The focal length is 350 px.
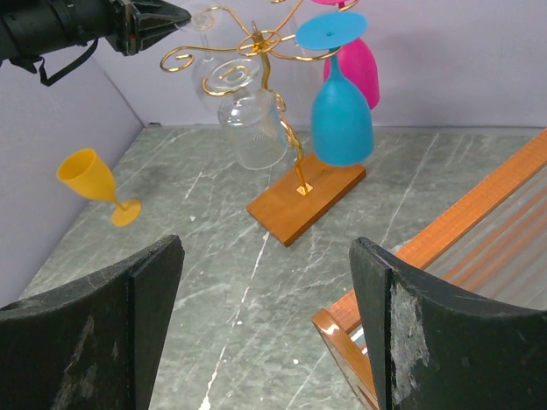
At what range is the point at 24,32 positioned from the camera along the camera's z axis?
0.358 metres

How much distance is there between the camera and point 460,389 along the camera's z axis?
0.068m

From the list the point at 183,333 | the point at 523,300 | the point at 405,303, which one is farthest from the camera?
the point at 183,333

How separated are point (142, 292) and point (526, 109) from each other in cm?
73.8

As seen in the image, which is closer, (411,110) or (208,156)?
(411,110)

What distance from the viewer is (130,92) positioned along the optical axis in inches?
36.81

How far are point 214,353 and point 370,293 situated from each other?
483 mm

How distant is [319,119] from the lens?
42.8 centimetres

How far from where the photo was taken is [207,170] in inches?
31.74

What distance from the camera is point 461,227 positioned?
9.55 inches

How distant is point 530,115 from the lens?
616 millimetres

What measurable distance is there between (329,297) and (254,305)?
12.4cm

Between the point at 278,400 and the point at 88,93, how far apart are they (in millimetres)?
822

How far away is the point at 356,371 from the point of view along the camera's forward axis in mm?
192

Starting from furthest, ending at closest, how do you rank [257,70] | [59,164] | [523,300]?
[59,164], [257,70], [523,300]

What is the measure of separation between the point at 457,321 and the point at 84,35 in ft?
1.529

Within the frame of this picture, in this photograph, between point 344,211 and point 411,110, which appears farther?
point 411,110

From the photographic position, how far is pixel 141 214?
78.0 centimetres

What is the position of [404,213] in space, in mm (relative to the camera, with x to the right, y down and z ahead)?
(226, 14, 591)

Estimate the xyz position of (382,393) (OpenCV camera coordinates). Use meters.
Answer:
(0.035, 0.060, 0.108)

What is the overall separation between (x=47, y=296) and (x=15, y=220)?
821 mm

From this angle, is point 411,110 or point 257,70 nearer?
point 257,70

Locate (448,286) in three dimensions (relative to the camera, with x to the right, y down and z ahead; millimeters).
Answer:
(47, 22, 91)
